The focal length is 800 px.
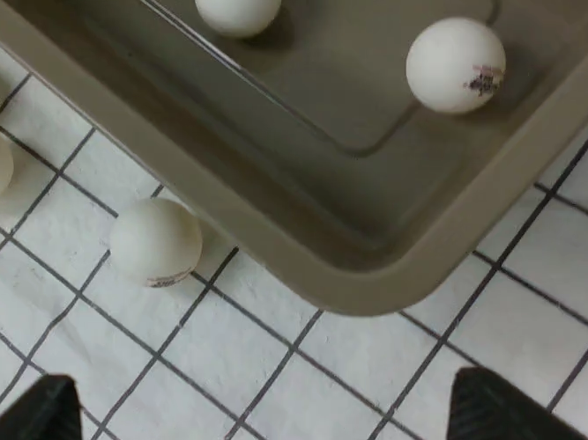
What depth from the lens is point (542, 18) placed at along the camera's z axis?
36.5 cm

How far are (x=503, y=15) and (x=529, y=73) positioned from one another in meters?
0.03

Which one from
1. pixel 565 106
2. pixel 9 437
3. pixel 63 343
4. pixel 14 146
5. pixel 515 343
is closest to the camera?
pixel 9 437

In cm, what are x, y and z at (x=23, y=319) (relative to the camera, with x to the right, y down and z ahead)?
(-12.6, 4.6, 36.5)

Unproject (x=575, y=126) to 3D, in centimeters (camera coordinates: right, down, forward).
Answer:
(8.9, -3.0, 26.4)

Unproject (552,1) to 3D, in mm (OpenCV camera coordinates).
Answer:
(114, -97, 366)

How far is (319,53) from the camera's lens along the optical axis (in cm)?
37.5

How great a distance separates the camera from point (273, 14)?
370 millimetres

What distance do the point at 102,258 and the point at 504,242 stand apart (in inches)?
7.06

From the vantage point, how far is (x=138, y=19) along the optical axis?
0.39m

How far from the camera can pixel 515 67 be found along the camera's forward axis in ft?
1.19

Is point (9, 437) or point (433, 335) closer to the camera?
point (9, 437)

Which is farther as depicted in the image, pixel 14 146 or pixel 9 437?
pixel 14 146

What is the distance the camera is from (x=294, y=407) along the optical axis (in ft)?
1.12

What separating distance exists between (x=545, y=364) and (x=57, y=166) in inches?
9.32

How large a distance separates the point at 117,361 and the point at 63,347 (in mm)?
27

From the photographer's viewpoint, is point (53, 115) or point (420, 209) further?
point (53, 115)

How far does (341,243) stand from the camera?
1.135 ft

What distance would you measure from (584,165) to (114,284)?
212mm

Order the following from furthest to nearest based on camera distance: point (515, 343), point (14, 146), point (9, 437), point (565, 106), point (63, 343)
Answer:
point (14, 146)
point (63, 343)
point (515, 343)
point (565, 106)
point (9, 437)

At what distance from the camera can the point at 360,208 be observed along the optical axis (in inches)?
14.03

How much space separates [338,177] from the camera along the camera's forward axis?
1.182 ft

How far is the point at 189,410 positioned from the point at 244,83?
0.15 meters
